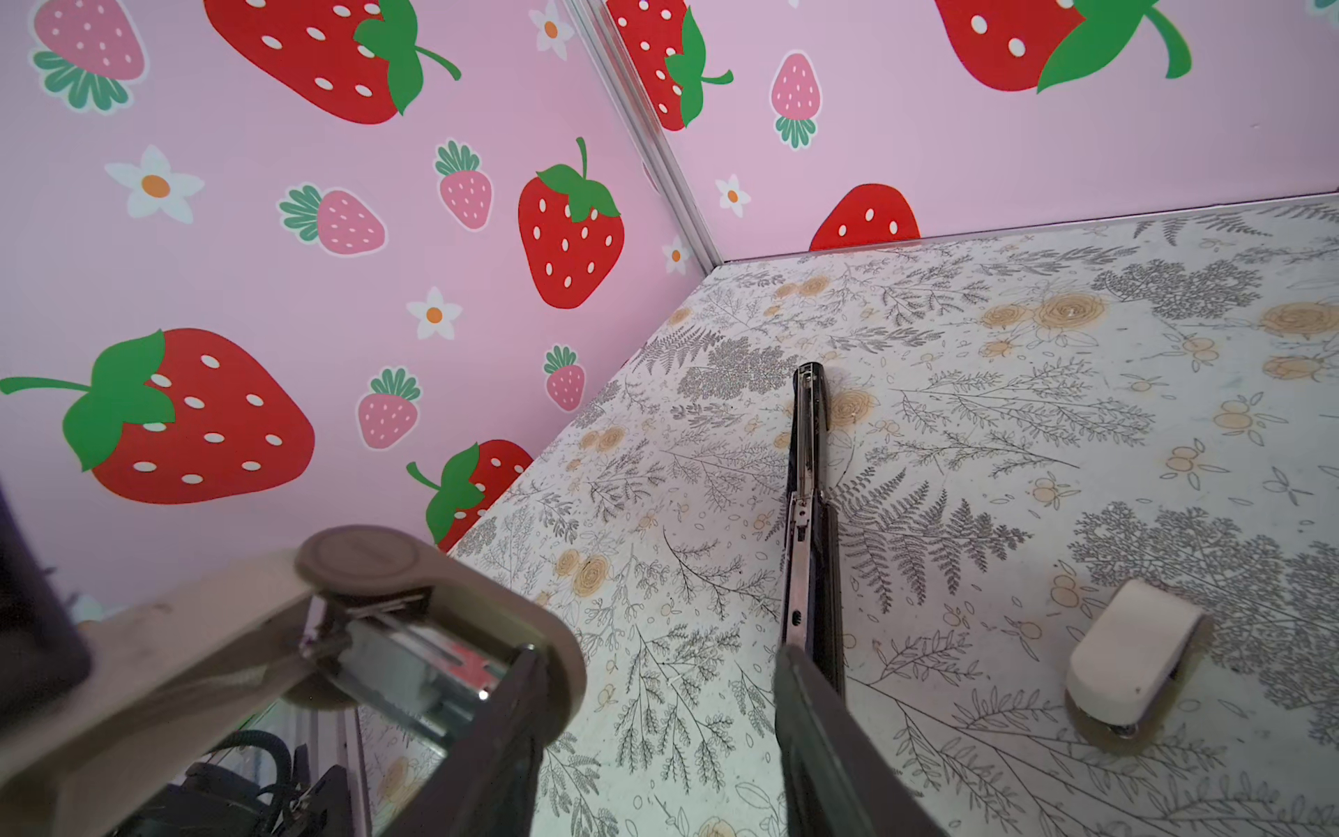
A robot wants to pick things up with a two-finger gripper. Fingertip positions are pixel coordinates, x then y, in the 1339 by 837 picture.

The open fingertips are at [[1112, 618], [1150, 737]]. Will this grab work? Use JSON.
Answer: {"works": false, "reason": "too_narrow"}

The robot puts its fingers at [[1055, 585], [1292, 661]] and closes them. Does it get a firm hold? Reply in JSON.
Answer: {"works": true}

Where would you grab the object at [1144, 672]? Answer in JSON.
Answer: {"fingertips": [[1065, 637], [1209, 716]]}

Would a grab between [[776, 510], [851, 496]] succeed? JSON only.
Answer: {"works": true}

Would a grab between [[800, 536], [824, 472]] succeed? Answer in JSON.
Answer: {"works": false, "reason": "too_narrow"}

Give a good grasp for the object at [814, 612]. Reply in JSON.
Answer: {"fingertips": [[783, 498], [844, 488]]}

